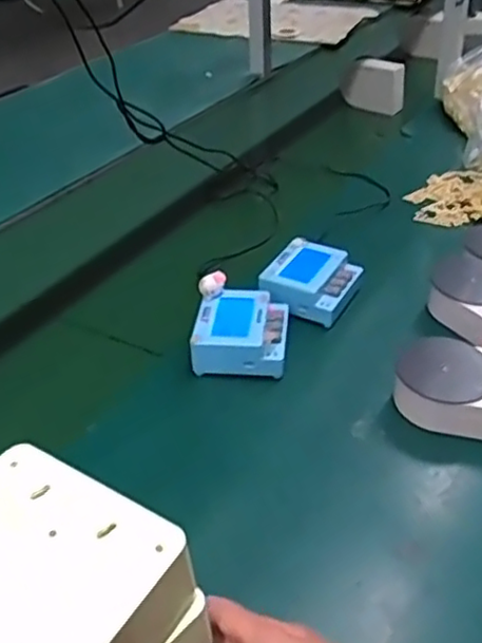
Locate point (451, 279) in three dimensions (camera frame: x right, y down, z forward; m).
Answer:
(0.256, -0.051, 0.803)

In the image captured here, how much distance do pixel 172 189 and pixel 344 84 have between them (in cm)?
55.0

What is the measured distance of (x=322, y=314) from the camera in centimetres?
78.9

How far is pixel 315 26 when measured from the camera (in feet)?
5.902

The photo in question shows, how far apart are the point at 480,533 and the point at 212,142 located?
3.373ft

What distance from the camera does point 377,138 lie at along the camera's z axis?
4.238 ft

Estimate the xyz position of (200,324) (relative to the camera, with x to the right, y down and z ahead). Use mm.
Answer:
(-42, 3, 730)

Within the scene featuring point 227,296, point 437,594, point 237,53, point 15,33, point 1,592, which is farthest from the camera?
point 15,33

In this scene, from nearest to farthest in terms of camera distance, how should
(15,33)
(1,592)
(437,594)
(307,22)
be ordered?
(1,592)
(437,594)
(307,22)
(15,33)

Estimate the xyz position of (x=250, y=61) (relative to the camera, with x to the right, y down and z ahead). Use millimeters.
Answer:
(23, -607, 1562)

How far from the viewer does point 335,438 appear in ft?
2.188

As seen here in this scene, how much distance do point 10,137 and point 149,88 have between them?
1.625ft

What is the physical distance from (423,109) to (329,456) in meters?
0.954

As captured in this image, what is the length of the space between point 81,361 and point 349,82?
0.912 metres

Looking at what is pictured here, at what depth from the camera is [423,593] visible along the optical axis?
1.793 ft

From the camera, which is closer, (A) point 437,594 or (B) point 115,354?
(A) point 437,594

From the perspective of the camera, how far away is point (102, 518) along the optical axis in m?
0.399

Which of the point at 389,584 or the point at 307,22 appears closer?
the point at 389,584

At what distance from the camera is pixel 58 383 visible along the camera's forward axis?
2.419 feet

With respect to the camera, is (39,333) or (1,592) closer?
(1,592)

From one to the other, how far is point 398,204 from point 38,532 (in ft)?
2.575

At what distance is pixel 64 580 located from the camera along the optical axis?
372 millimetres

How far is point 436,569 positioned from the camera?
22.07 inches
